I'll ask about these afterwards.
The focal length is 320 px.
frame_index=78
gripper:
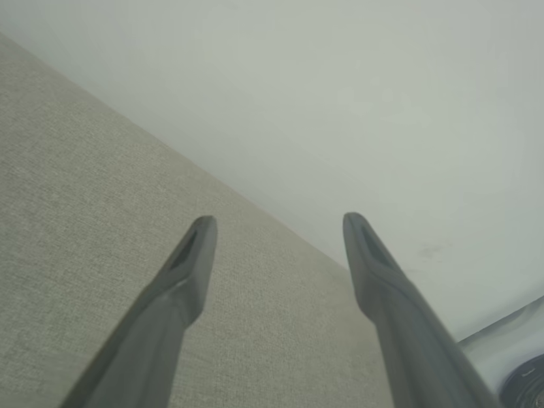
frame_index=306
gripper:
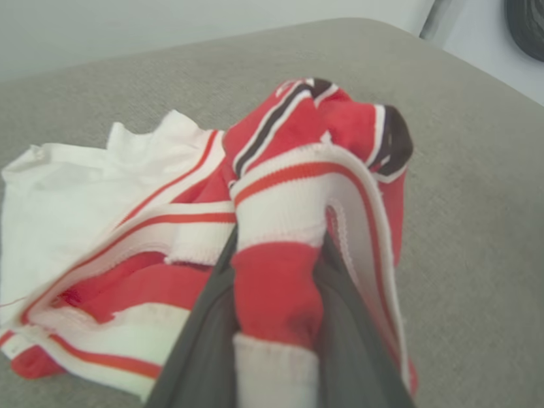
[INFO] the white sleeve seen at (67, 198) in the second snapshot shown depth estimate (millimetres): 165
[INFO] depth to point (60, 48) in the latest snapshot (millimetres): 445
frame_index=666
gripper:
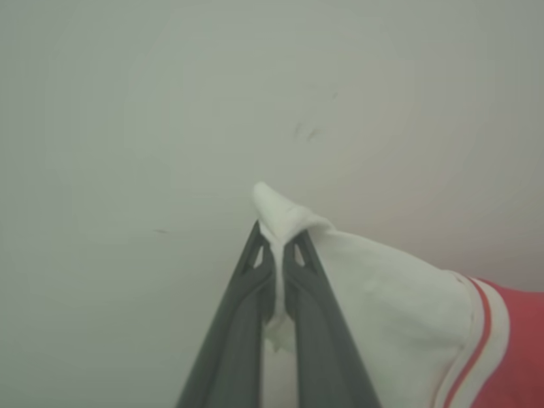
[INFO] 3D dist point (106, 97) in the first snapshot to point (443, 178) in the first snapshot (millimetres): 735
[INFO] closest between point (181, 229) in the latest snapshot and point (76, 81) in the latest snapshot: point (76, 81) in the latest snapshot
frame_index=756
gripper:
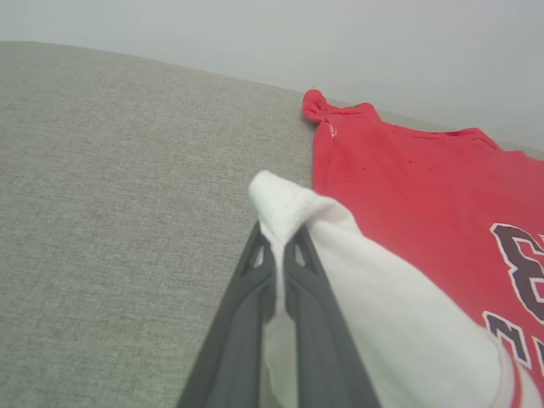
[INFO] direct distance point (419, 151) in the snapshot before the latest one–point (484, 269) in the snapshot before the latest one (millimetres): 141
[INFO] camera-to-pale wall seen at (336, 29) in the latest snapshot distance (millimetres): 500
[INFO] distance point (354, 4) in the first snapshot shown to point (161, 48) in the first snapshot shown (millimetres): 336
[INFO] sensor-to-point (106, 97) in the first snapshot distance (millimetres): 577
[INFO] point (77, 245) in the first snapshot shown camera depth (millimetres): 238
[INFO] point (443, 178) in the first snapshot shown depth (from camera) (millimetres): 735
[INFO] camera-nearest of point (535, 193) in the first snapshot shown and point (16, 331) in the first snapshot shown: point (16, 331) in the first snapshot shown
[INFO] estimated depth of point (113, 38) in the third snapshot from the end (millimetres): 477
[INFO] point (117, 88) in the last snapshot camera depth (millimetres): 303
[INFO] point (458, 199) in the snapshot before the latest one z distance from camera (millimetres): 263
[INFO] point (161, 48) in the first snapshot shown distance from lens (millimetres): 541
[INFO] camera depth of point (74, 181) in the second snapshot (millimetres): 176
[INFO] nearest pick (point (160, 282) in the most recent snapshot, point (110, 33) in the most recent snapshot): point (160, 282) in the most recent snapshot
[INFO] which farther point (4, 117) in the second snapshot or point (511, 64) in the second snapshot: point (511, 64) in the second snapshot
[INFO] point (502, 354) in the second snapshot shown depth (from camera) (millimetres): 174
